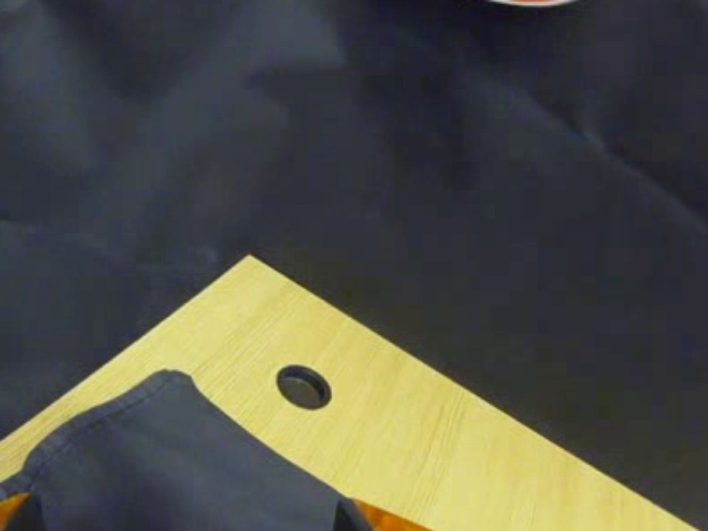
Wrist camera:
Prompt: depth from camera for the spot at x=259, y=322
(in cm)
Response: 52.6 centimetres.

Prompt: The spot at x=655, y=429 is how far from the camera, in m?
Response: 0.546 metres.

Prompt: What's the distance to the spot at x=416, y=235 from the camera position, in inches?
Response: 20.8 inches.

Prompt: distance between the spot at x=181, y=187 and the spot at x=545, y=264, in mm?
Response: 369 millimetres.

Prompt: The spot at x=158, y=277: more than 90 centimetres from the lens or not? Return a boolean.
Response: False

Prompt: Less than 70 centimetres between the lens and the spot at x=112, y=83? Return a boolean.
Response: True

